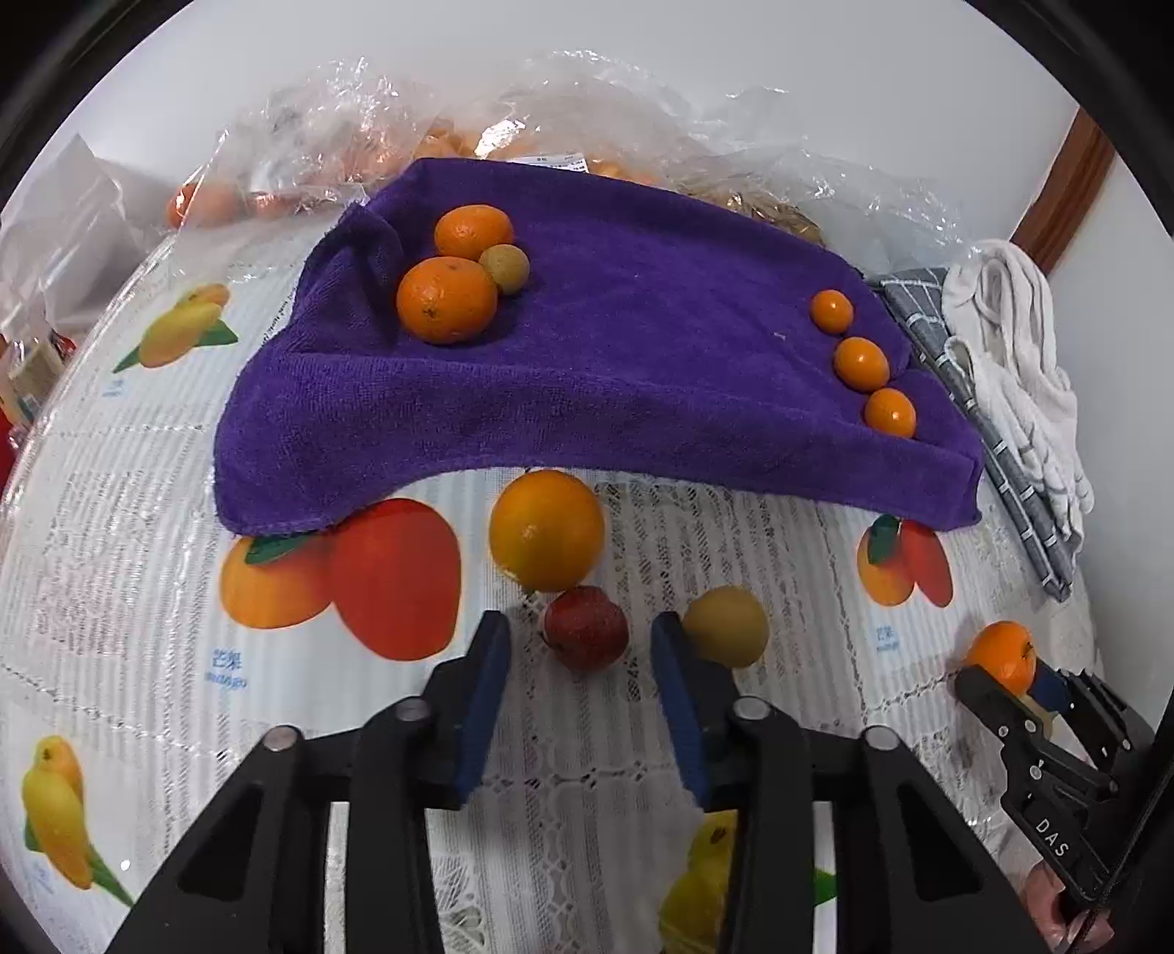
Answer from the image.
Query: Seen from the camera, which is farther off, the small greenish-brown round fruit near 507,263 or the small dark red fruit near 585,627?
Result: I'd go with the small greenish-brown round fruit.
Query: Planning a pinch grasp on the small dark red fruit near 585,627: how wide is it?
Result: Just about 21 mm.
